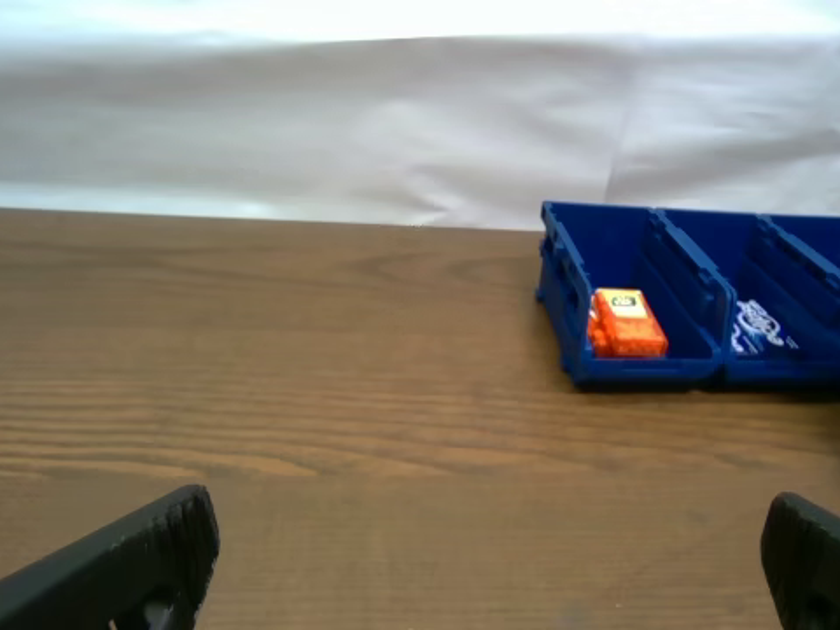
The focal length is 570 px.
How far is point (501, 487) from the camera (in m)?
0.321
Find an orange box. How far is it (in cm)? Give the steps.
Position in the image: (627, 324)
Edges: (597, 322), (657, 322)
Size in the image = 657 − 597 = 60 px
Real size ≈ 4.2 cm
Depth = focal length × real size / size in the image = 570 × 4.2 / 60 = 39.9 cm
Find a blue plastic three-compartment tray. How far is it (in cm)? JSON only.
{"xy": [814, 265], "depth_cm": 42.3}
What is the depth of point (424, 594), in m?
0.263
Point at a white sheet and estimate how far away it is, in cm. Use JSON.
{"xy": [417, 112], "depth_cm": 55.6}
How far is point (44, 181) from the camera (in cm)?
56.9
